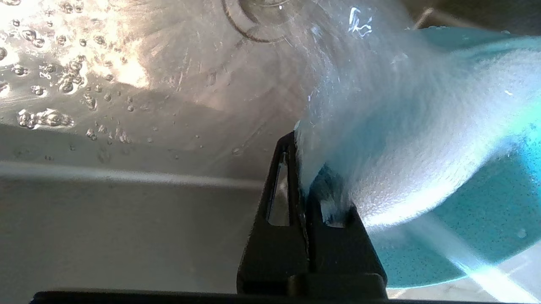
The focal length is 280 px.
Question: If you measured straight from the spot at pixel (x=144, y=235) to the spot at pixel (x=143, y=189) with a ruler, what would you get?
Answer: 6 cm.

Question: If you measured straight from the spot at pixel (x=117, y=207) to the spot at pixel (x=64, y=170) with a ruler, what would you get?
Answer: 6 cm.

Question: If you measured straight from the spot at pixel (x=234, y=153) to the spot at pixel (x=282, y=92) with a ruler, what would you get?
Answer: 11 cm.

Question: So how much further back is the spot at pixel (x=234, y=153) than the spot at pixel (x=117, y=207), then?
Answer: 9 cm.

